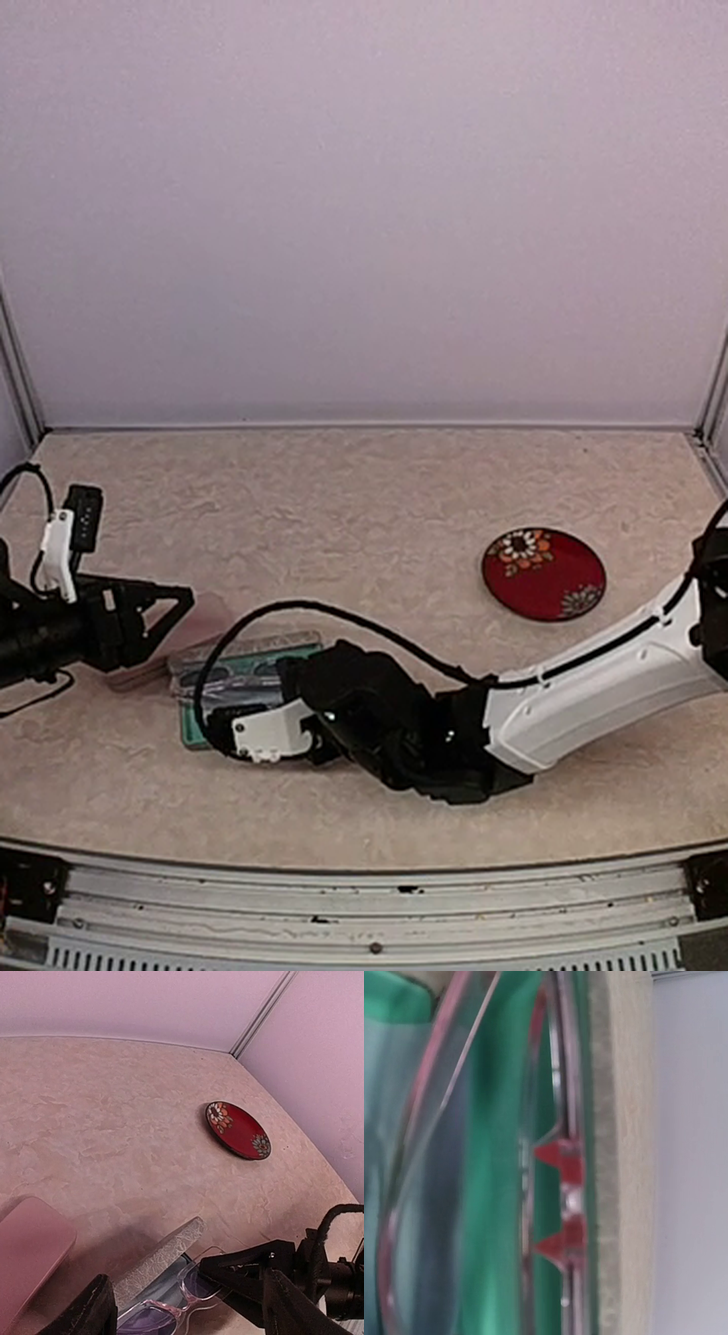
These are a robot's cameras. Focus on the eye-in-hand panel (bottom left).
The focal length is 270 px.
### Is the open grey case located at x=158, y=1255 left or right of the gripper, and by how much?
0.9 inches left

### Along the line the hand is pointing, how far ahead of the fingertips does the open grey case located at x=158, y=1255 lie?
3.5 inches

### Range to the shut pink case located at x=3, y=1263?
7.2 inches

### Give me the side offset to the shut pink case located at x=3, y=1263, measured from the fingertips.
6.3 inches left

